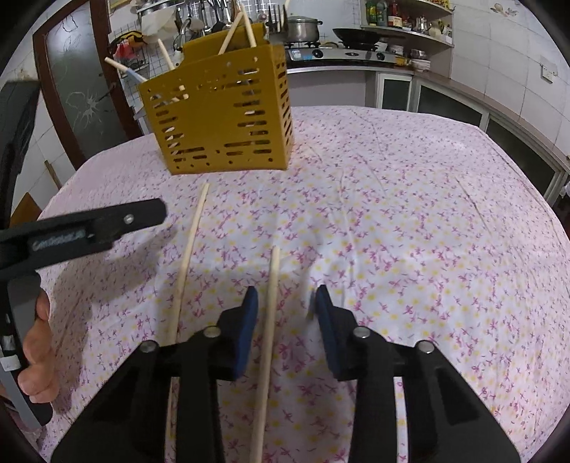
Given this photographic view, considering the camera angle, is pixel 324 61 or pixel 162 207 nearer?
pixel 162 207

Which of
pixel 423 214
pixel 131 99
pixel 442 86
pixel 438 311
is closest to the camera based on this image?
pixel 438 311

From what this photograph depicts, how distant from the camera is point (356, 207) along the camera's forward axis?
0.173 metres

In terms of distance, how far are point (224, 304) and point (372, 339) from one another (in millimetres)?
94

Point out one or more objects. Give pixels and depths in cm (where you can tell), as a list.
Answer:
- floral tablecloth (410, 213): 16.2 cm
- yellow slotted utensil holder (221, 114): 18.2 cm
- pot (302, 26)

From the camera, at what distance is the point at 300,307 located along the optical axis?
124 millimetres

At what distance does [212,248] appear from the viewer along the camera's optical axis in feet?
0.534

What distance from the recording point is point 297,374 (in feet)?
0.324

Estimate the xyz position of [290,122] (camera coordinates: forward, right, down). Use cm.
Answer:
(23.5, 0.6, -13.1)

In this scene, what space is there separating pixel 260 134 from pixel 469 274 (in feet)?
0.713

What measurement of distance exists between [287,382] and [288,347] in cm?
2.1

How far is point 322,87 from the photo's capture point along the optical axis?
92.0cm

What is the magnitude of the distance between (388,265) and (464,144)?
0.292 meters

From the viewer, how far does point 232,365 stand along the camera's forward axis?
6.4 centimetres

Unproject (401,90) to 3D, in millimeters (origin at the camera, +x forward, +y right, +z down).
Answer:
(982, 700, -867)

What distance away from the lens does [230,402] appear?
0.090 metres

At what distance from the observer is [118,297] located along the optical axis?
0.138 meters

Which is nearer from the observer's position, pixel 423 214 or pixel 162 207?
pixel 162 207
